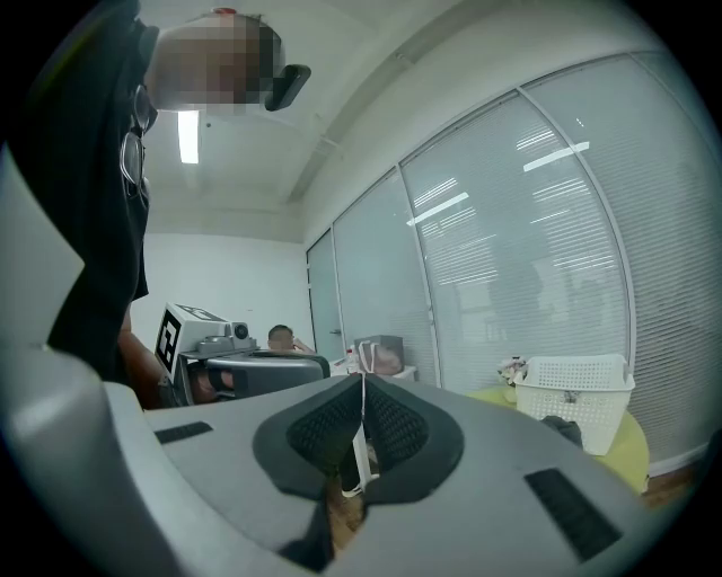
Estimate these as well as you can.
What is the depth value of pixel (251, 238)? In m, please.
2.28 m
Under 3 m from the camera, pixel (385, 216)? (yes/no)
yes
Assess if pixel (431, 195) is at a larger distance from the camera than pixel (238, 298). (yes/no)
no
